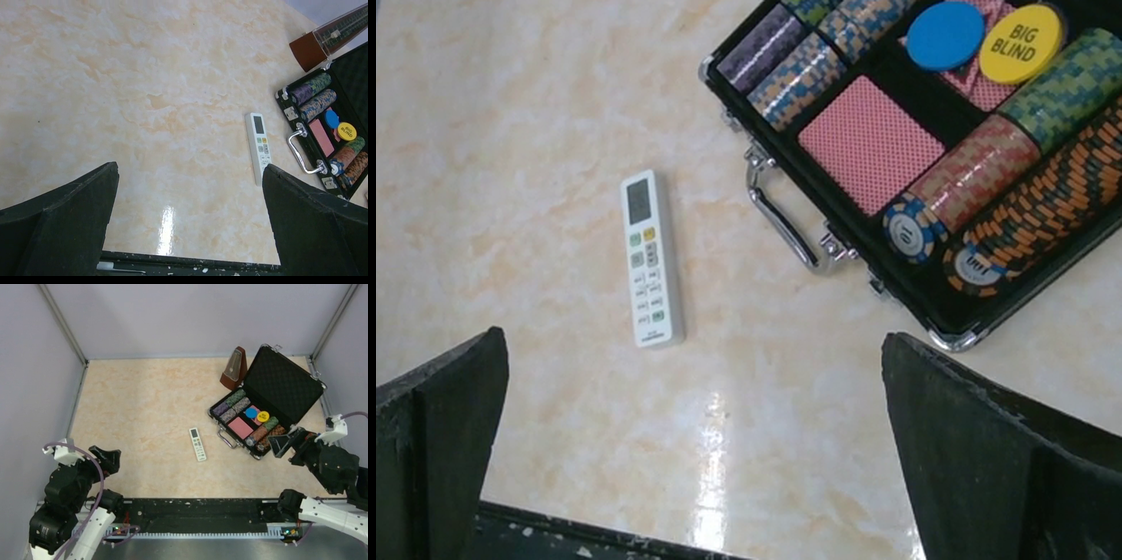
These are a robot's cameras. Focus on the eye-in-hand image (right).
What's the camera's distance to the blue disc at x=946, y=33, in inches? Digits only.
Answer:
16.3
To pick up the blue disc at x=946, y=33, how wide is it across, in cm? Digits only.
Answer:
5.1
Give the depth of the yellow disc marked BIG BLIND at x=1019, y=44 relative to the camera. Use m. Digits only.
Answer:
0.378
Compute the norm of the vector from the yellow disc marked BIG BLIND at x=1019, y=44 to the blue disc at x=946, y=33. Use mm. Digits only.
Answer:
52
